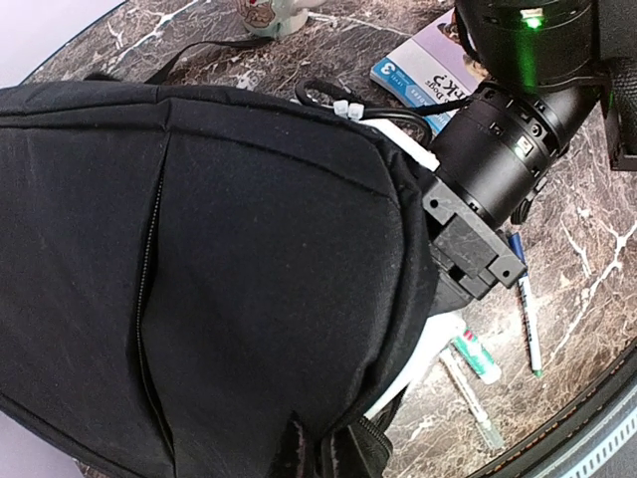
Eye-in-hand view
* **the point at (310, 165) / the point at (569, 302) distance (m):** 0.31
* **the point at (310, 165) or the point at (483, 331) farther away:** point at (483, 331)
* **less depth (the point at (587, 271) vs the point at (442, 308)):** point at (442, 308)
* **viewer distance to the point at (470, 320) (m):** 0.28
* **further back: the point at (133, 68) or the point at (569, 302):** point at (133, 68)
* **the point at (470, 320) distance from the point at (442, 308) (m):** 0.18
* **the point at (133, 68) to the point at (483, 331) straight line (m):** 0.47
